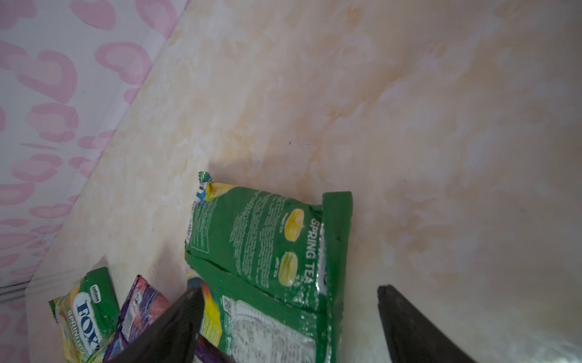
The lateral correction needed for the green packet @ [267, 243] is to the left.
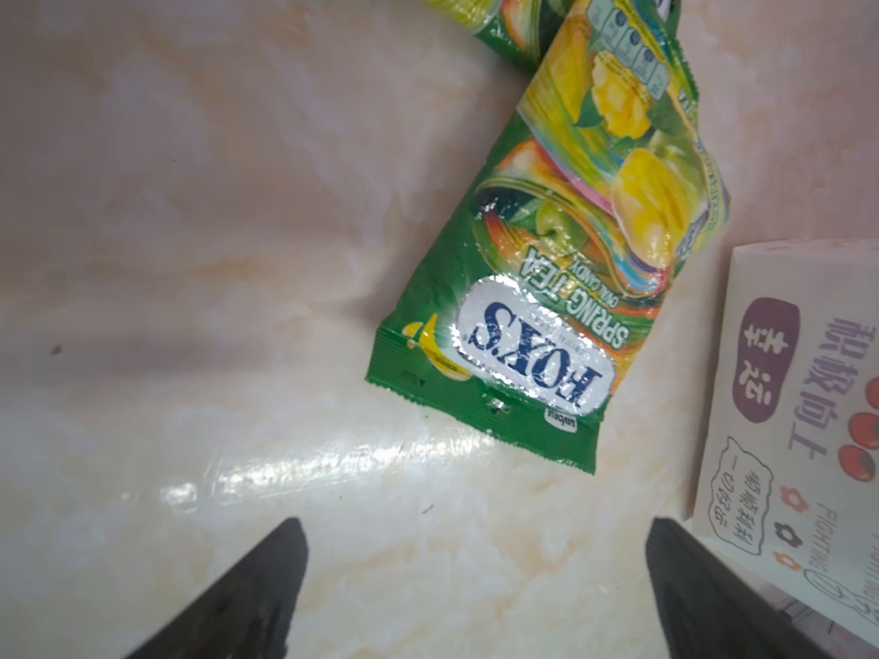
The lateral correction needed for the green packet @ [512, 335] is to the right.
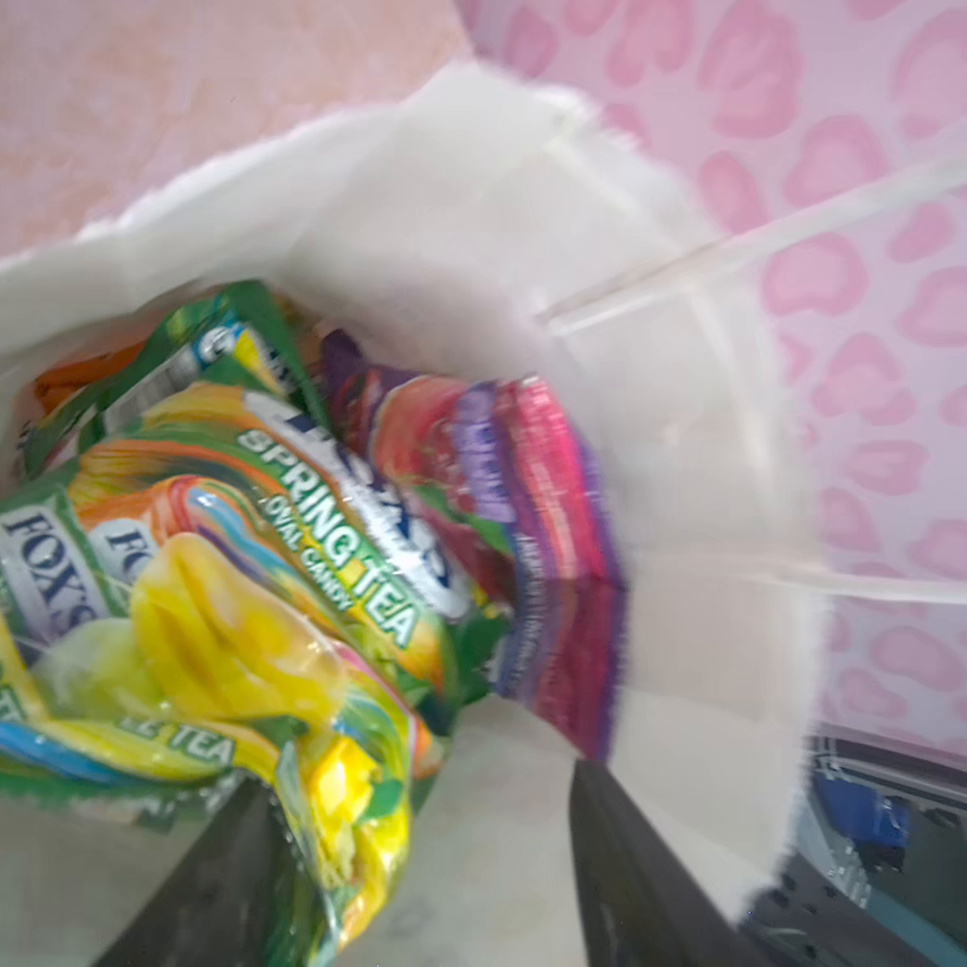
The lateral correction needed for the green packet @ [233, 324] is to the left.
